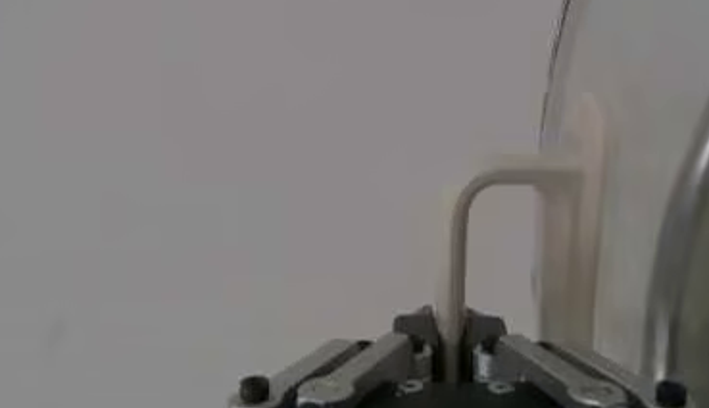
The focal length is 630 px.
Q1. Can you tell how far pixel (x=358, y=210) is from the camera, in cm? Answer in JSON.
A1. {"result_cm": 53.0}

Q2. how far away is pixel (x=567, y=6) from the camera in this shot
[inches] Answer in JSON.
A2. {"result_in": 18.7}

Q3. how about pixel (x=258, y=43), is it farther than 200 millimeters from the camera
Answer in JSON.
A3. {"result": true}

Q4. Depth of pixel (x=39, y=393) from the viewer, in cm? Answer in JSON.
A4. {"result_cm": 60.1}

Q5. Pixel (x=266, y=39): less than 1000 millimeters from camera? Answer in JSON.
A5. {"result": true}

